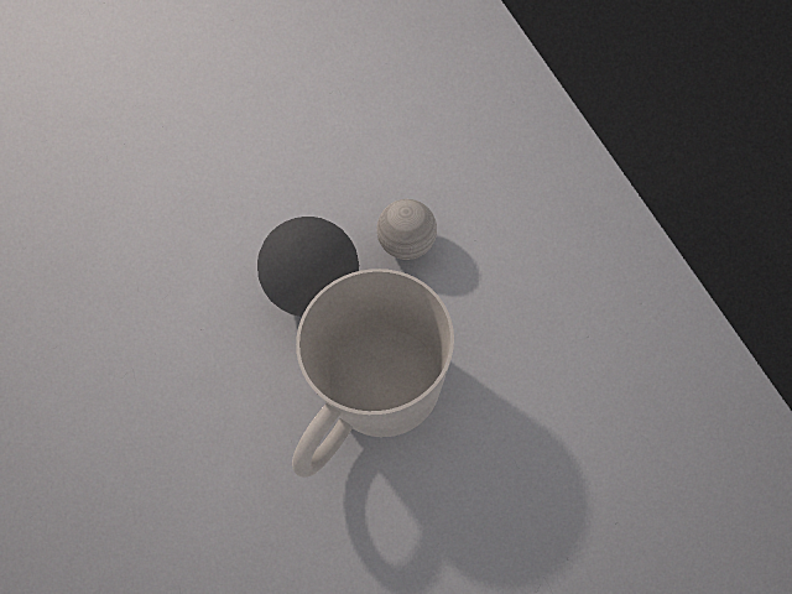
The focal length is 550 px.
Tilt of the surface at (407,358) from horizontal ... 0°
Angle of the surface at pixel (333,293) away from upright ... 5°
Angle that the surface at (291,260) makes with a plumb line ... 66°
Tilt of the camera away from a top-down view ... 28°
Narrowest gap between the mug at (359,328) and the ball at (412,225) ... 0.045 meters
